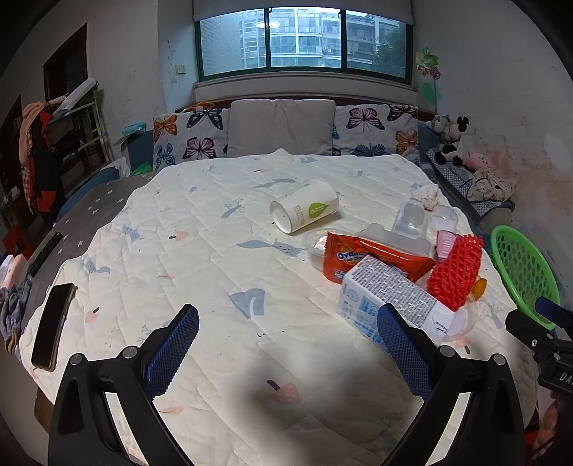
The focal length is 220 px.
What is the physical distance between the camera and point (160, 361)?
66 mm

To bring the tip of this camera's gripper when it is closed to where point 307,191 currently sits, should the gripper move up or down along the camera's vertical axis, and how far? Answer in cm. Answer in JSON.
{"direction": "up", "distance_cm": 11.0}

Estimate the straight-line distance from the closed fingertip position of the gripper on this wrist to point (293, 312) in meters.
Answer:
0.112

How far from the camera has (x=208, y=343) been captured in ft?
0.675

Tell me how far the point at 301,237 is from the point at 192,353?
0.215 metres

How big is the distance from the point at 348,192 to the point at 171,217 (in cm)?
35.6

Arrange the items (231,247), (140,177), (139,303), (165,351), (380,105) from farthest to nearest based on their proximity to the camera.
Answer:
(380,105), (140,177), (231,247), (139,303), (165,351)

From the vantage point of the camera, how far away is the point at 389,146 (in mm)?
1057

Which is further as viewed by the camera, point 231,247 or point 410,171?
point 410,171

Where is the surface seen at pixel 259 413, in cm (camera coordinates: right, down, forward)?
(-2.3, 15.0, 15.2)

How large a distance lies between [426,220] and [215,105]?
1503 mm

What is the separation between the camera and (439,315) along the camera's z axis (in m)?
0.145

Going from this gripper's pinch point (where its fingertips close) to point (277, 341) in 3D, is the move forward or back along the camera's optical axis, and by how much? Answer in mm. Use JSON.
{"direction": "forward", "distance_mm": 79}

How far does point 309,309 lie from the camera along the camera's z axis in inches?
9.29

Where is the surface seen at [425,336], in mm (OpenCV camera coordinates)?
(59, 39, 74)

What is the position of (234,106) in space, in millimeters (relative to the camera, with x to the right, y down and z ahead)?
(-290, -784, 1059)

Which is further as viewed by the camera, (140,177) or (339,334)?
(140,177)

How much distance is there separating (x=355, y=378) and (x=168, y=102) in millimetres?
1817

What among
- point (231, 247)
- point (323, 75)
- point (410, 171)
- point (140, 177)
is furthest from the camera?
point (323, 75)

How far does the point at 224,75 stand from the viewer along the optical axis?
1.558m

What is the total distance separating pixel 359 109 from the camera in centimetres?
100.7

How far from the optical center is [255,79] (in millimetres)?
1515

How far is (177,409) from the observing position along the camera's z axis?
0.147 m

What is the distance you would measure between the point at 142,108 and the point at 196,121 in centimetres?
66.7

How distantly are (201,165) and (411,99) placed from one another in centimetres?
204.8

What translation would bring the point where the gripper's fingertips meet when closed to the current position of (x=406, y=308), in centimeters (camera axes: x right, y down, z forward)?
(9.9, 1.8, 2.6)
